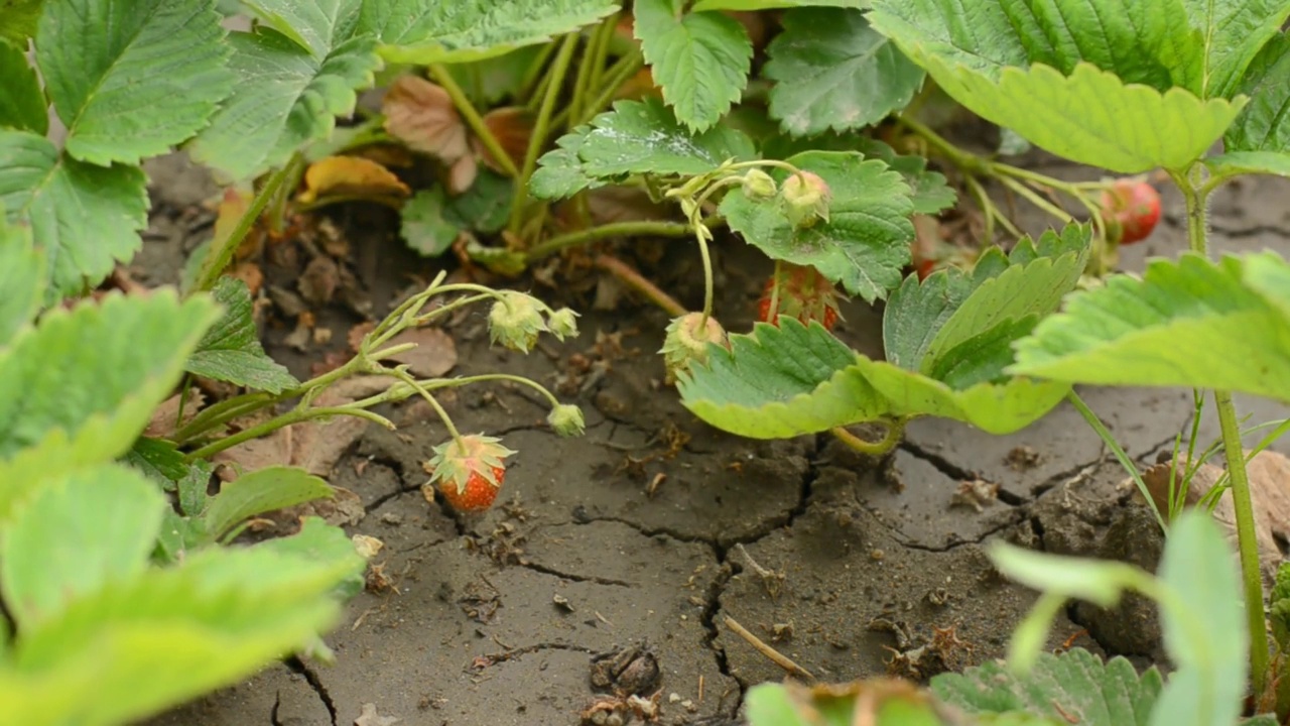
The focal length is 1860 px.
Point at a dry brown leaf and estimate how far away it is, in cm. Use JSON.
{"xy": [306, 436], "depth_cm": 54.0}
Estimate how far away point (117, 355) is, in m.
0.363
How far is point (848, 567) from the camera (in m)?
0.507
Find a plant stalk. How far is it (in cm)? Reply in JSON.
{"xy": [1233, 458], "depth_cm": 43.8}
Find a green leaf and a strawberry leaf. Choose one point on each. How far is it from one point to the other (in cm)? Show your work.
Green leaf: at (1092, 115), depth ≈ 42.1 cm
Strawberry leaf: at (1055, 689), depth ≈ 41.8 cm
Gap in the image plane ≈ 13.0 cm
Depth gap = 42.1 - 41.8 = 0.3 cm
Straight-line distance = √(gap in the image plane² + depth gap²) = √(13.0² + 0.3²) = 13.0 cm
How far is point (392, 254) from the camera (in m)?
0.604
